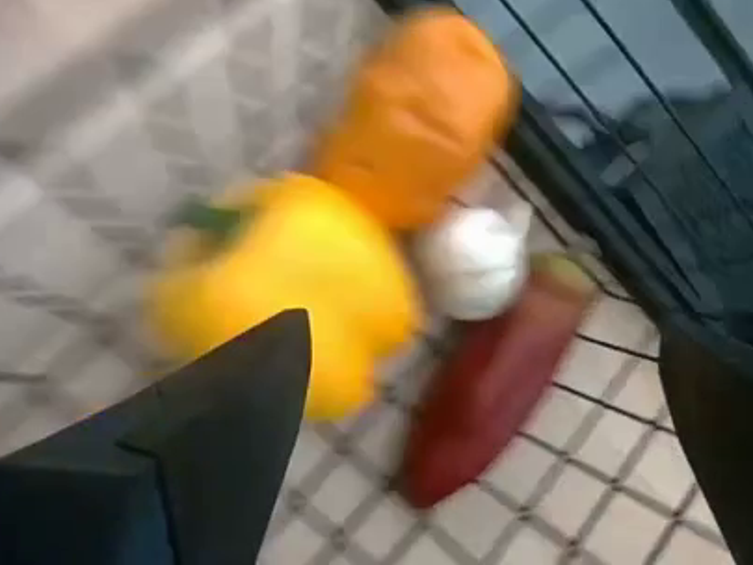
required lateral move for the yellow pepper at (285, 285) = left
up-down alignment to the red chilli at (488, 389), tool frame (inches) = 3.5 down
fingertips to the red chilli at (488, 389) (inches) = 5.6
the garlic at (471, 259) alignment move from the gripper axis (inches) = 0.1 to the right and 1.3 down
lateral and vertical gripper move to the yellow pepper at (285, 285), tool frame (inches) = 2.2 to the left and 0.8 down
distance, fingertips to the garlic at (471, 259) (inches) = 4.6
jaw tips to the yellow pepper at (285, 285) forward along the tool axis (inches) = 2.5
